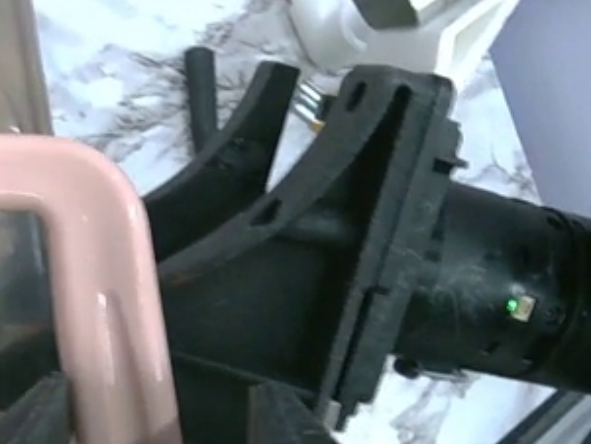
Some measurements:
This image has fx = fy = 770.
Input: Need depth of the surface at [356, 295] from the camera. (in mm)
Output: 182
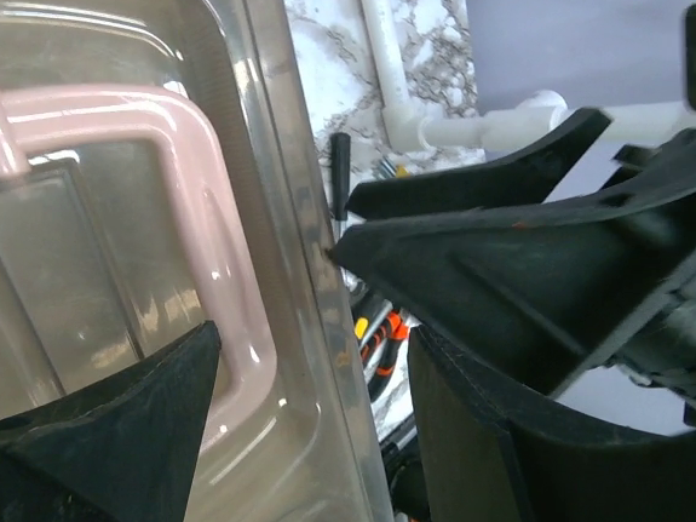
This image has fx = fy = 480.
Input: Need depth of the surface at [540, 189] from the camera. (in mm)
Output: 221
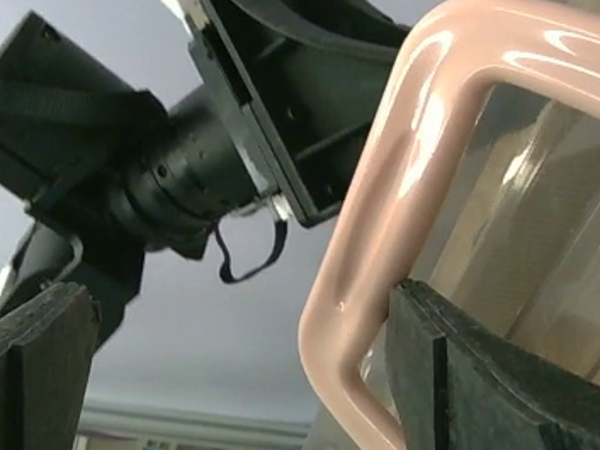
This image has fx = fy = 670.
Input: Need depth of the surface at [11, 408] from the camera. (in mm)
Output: 97
